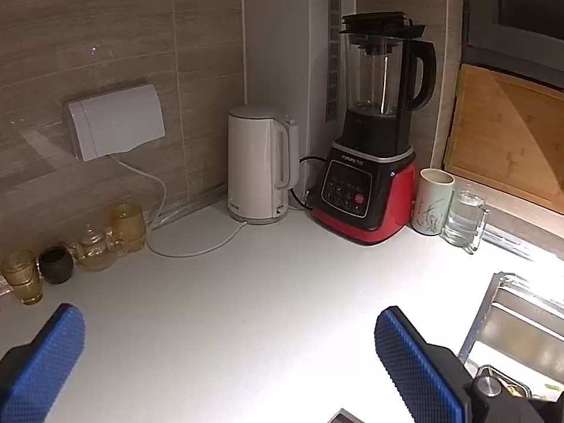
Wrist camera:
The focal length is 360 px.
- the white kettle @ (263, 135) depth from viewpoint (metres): 0.737
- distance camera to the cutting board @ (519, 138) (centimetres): 67.0
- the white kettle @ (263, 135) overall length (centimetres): 26.5
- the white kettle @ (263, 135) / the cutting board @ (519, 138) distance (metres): 0.662
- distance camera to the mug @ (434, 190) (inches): 27.5
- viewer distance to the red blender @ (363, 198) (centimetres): 71.1
